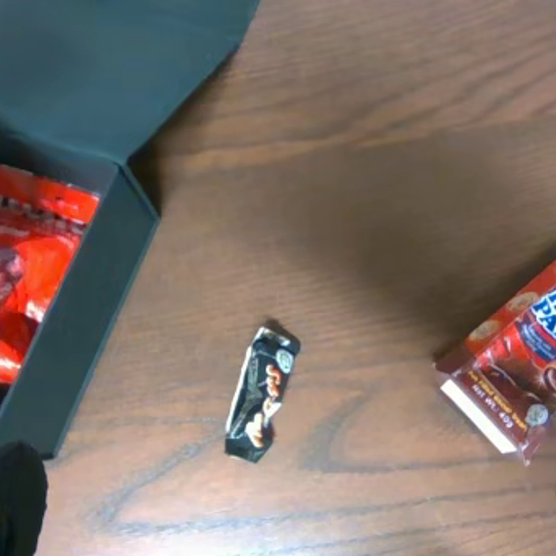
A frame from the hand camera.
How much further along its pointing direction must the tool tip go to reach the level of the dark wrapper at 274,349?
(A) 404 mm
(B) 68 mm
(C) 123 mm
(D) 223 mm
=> (D) 223 mm
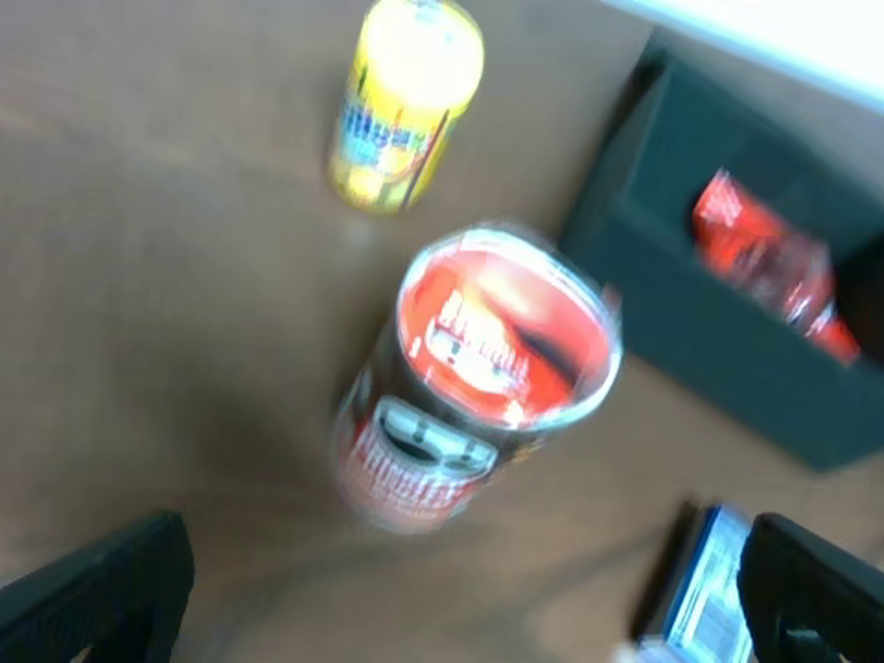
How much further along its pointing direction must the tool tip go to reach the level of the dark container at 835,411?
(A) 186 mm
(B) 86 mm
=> (A) 186 mm
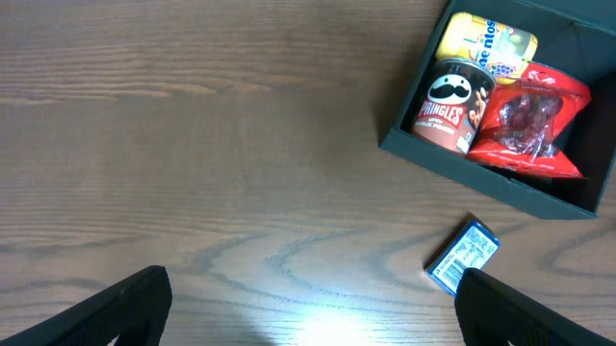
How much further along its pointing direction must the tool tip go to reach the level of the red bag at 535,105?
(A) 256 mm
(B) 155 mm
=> (A) 256 mm
